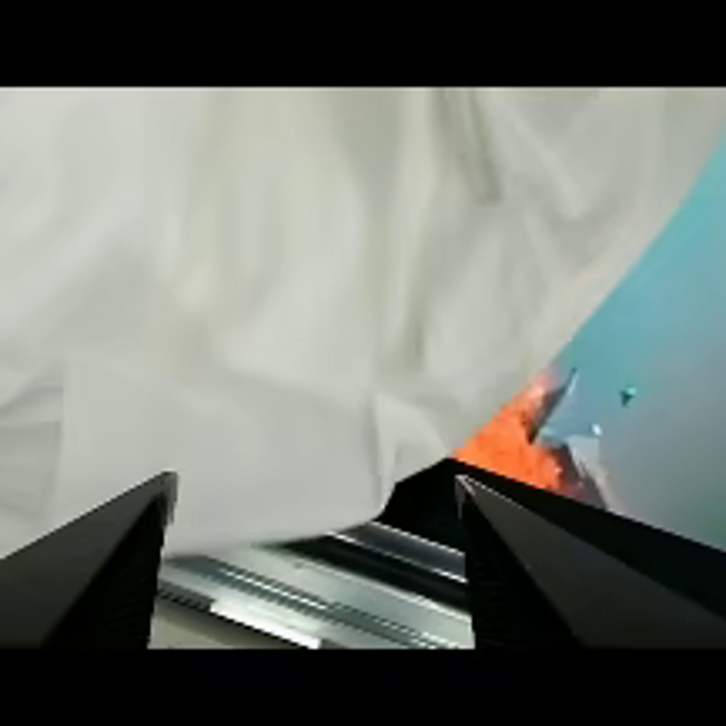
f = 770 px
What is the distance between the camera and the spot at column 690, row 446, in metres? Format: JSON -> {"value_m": 0.302}
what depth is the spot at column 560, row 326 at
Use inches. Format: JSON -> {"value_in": 11.7}
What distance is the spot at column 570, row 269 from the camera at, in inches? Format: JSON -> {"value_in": 11.5}
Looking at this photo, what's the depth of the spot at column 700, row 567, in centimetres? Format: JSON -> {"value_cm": 30.8}
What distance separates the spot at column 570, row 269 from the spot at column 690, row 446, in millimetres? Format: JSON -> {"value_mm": 83}
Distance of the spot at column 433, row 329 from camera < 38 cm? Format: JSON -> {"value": true}
